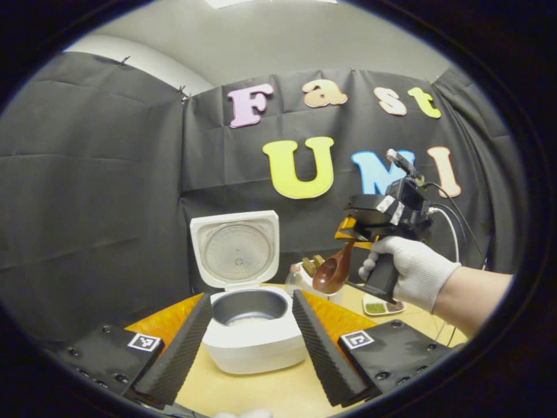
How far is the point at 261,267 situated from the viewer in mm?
579

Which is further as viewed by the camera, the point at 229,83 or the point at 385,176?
the point at 229,83

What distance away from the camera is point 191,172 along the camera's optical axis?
1.005 m

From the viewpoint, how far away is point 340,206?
885 millimetres

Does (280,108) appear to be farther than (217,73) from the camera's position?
No

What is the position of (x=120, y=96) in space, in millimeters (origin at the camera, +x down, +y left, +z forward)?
(-682, 771, 509)

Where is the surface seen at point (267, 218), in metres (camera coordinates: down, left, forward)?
(0.031, 0.030, 0.526)

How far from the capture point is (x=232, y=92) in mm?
984

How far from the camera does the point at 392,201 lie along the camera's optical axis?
185 mm

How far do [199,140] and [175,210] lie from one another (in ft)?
1.691

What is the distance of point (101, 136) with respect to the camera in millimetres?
466

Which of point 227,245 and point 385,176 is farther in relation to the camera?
point 385,176

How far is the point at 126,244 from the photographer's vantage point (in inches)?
23.66

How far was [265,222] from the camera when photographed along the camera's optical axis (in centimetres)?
53.1

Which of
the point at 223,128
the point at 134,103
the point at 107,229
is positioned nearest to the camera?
the point at 107,229

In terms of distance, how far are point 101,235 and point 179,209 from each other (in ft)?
1.674

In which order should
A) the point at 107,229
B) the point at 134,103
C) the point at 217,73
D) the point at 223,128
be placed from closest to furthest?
the point at 107,229, the point at 134,103, the point at 223,128, the point at 217,73

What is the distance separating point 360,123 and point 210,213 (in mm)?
1020

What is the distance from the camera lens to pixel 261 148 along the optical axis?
3.116ft

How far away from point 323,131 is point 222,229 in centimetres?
77.1

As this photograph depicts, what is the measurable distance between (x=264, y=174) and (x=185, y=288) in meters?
0.874

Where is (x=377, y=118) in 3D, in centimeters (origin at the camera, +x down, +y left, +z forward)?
(-55.6, -57.2, 80.6)

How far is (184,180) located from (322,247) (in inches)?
35.75
